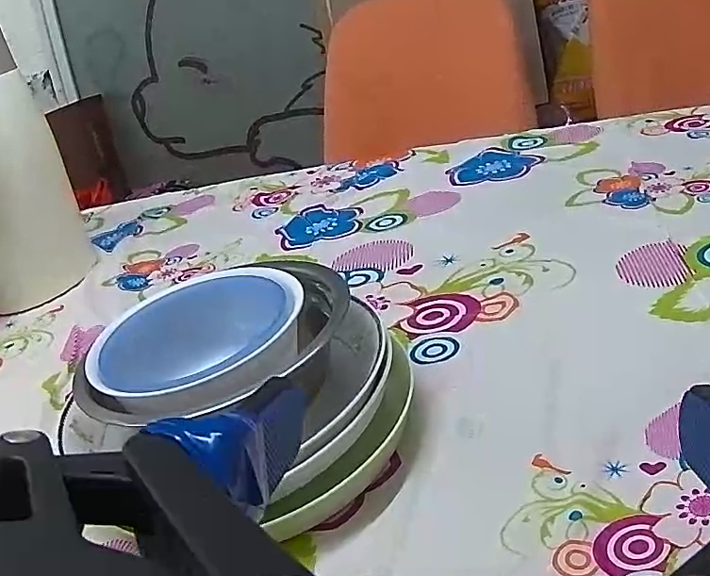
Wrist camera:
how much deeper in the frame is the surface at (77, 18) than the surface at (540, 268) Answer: 55.7 inches
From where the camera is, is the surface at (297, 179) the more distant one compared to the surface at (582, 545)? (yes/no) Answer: yes
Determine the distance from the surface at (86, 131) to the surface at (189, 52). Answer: 14.3 inches
